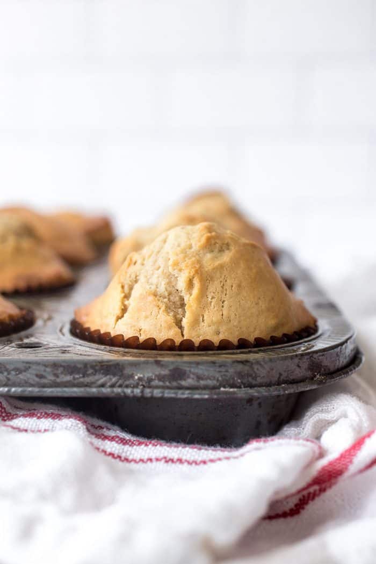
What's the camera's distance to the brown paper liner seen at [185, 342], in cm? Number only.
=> 31.5
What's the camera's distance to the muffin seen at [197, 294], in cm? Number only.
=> 32.3
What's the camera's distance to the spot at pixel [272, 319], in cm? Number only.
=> 32.5
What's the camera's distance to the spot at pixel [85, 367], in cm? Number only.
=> 29.9
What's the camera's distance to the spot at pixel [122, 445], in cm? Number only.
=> 30.5
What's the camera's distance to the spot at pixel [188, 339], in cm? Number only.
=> 31.6
